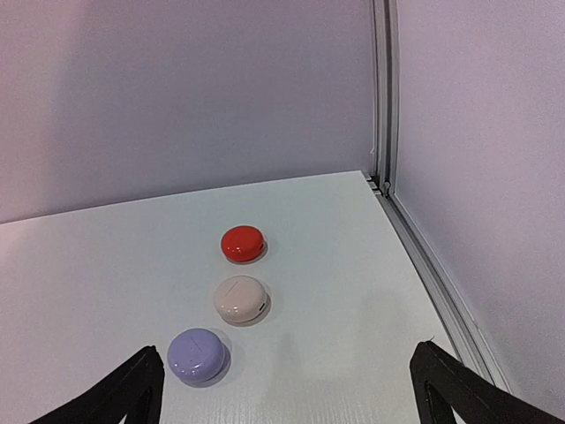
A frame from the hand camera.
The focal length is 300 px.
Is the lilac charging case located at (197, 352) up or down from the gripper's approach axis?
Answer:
down
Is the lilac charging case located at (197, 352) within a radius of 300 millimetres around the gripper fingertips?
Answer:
yep
